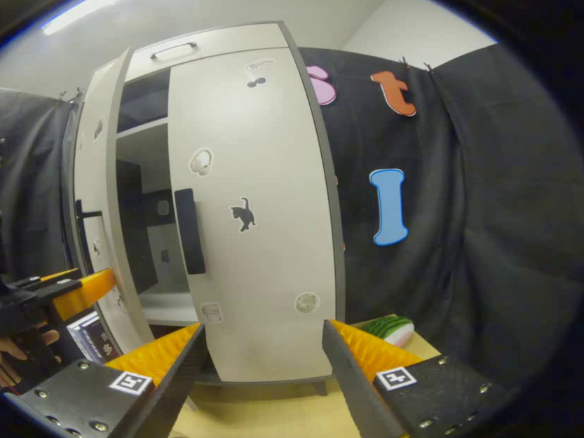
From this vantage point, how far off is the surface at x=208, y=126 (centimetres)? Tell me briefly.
The z-distance from the camera to the surface at x=208, y=126 is 33.6 cm.
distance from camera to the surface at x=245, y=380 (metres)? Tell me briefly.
The surface at x=245, y=380 lies at roughly 0.367 m from the camera.
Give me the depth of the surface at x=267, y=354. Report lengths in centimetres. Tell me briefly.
The surface at x=267, y=354 is at a depth of 36.4 cm.
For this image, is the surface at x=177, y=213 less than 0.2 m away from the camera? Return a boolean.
false
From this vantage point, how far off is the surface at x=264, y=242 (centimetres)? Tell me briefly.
From where the picture was taken, the surface at x=264, y=242 is about 35.1 cm away.
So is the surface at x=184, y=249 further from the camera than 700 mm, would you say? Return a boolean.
false
